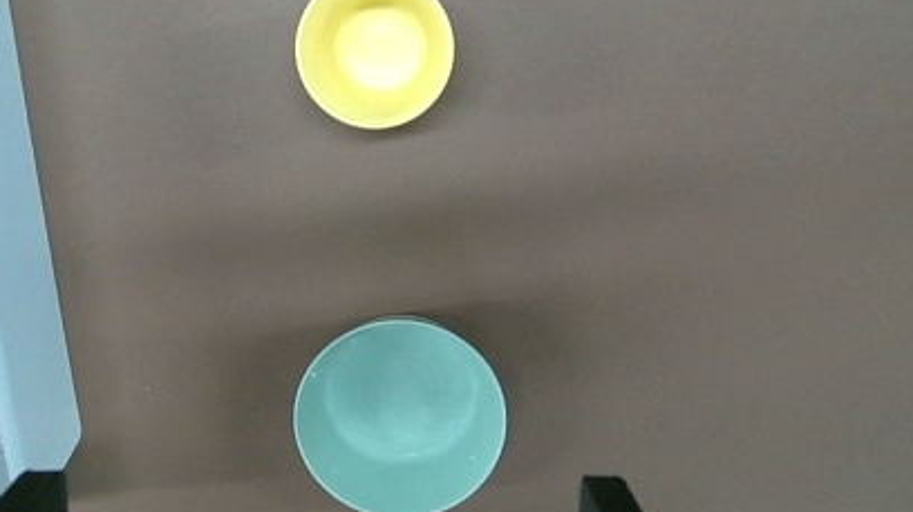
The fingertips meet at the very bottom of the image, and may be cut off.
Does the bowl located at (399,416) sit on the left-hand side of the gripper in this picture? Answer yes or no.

No.

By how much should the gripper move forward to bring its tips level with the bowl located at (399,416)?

Close to 14.2 inches.

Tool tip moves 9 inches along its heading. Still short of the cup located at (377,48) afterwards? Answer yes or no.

Yes.

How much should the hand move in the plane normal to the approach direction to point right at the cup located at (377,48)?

The in-plane displacement from the gripper axis to the cup located at (377,48) amounts to 0.3 inches to the right and 3.8 inches up.

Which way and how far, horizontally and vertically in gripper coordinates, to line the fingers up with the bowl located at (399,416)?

You'd move 0.8 inches to the right and 5.0 inches down.

